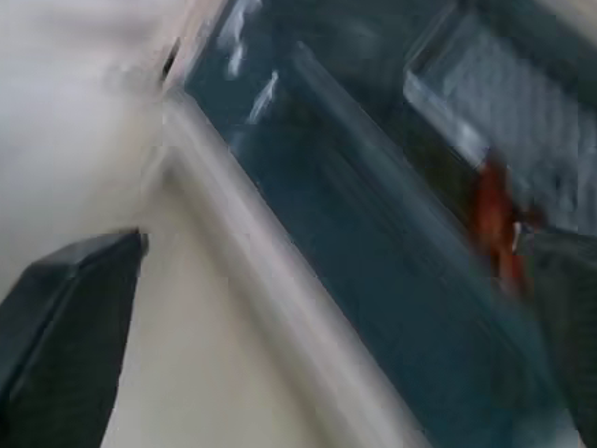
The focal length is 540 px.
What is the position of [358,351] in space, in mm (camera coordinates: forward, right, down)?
(225, 25, 53)

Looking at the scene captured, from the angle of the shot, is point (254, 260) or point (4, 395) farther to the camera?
point (254, 260)

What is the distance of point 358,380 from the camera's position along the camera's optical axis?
0.718ft

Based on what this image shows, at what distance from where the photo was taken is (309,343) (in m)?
0.228

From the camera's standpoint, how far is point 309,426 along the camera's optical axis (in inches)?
9.25

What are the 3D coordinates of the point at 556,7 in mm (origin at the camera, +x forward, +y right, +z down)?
(160, 79, -66)

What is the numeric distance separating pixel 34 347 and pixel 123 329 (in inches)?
1.15

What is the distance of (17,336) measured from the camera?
0.064 metres

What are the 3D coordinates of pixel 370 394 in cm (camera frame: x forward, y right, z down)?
(21.6, 2.9, 6.8)

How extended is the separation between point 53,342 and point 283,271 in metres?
0.175

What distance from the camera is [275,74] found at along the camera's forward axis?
283mm

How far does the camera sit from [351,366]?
0.221 m

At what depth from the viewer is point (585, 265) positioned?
76 mm

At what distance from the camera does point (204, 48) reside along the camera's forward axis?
0.252 metres

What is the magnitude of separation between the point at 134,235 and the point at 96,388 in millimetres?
32

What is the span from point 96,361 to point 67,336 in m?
0.010

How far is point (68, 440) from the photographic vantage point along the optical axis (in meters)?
0.070

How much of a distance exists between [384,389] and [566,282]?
0.148 m

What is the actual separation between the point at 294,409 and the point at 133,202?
0.129 m
